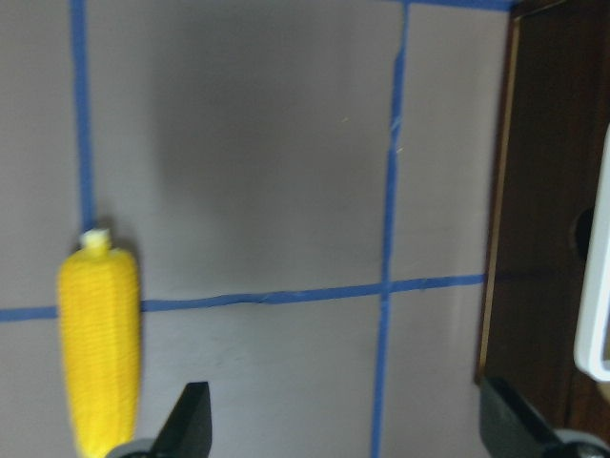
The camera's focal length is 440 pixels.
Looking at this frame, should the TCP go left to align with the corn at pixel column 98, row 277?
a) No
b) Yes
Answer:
b) Yes
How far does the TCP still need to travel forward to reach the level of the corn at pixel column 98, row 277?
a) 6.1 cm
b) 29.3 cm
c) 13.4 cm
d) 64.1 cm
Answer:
c) 13.4 cm
